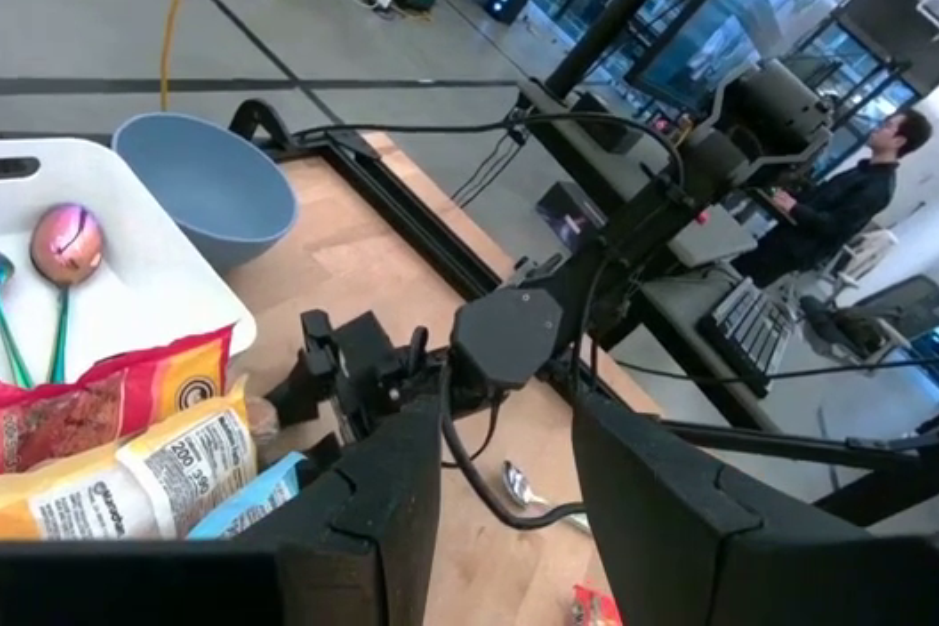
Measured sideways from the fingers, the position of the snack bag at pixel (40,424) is 0.176 meters to the left.
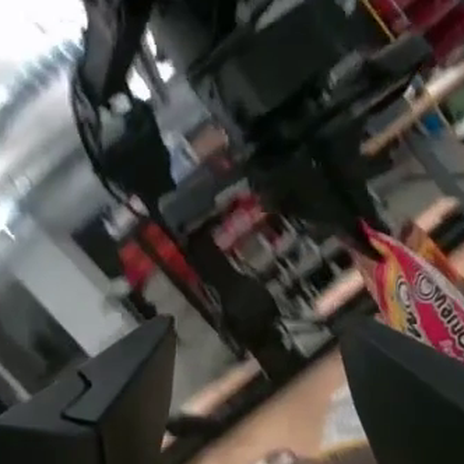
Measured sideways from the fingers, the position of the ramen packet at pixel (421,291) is 0.086 meters to the right.
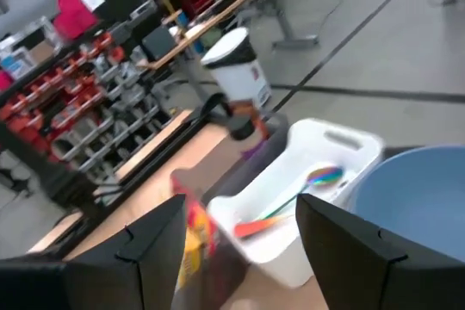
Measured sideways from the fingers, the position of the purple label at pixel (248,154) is 0.043 meters to the right.
